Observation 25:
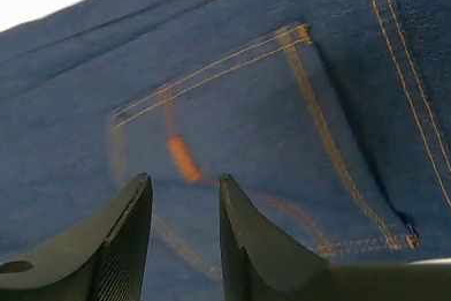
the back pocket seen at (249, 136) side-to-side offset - 31 millimetres right
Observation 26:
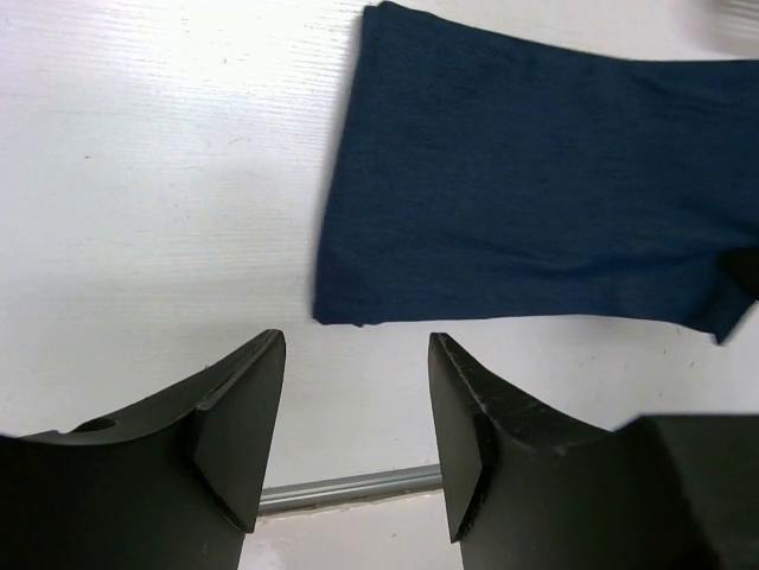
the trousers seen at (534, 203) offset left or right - 148 millimetres right
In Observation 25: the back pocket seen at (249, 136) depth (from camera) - 247 millimetres
